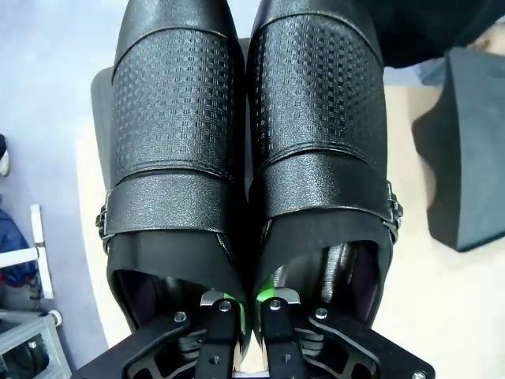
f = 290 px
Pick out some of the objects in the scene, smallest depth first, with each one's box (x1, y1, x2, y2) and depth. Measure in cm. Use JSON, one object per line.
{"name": "dark gray foam block", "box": [413, 48, 505, 252], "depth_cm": 26.2}
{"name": "blue bag", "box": [0, 209, 37, 287], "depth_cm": 112.4}
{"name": "white metal frame", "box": [0, 205, 54, 299], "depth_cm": 116.6}

